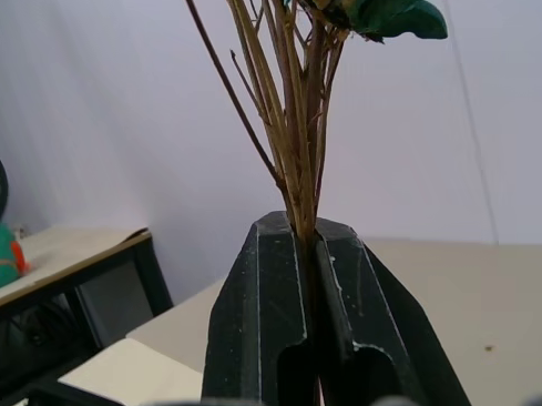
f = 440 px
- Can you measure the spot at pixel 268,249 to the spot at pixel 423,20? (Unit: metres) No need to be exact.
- about 0.06 metres
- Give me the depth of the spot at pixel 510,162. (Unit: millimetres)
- about 559 millimetres
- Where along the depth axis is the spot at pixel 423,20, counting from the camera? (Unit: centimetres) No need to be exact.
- about 9 centimetres
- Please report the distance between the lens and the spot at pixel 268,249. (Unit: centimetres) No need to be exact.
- about 7 centimetres
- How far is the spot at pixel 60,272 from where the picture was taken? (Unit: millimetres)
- about 981 millimetres
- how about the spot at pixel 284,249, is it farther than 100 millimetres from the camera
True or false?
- false
